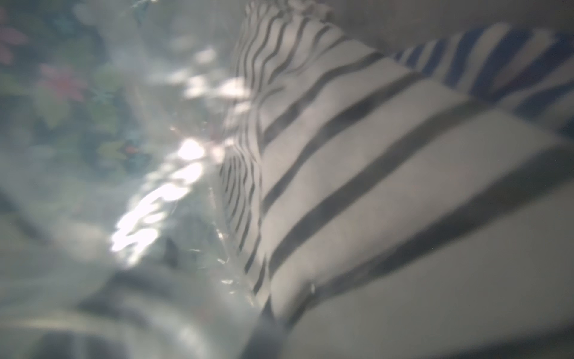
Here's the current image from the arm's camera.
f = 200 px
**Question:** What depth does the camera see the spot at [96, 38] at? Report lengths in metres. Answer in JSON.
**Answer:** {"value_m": 0.415}

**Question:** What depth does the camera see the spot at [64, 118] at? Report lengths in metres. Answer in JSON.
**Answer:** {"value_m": 0.420}

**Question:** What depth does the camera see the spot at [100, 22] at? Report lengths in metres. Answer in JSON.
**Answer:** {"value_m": 0.412}

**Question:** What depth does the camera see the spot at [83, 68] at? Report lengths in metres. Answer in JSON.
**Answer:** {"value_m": 0.416}

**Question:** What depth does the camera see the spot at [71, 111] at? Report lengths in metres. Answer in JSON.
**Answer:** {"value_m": 0.423}

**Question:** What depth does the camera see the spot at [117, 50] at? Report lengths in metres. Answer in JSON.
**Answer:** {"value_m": 0.436}

